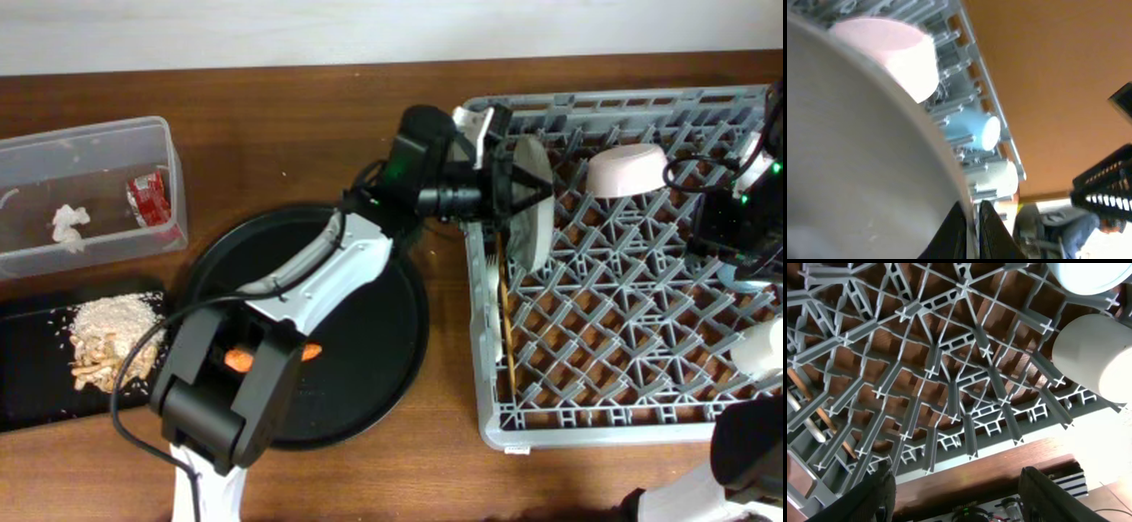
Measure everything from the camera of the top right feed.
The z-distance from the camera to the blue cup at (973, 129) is 379mm.
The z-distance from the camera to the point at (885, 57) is 211mm.
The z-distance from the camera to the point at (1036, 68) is 619mm.
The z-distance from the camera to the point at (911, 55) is 226mm.
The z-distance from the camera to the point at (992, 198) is 411mm.
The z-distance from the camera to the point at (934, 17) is 455mm.
